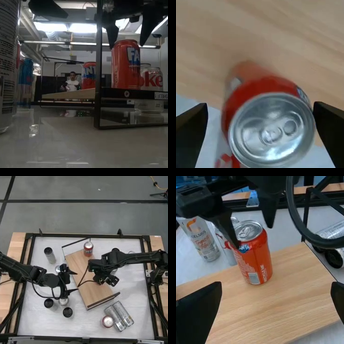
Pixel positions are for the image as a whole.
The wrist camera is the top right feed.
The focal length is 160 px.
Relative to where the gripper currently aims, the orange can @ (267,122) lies 4 mm right and 3 mm down.
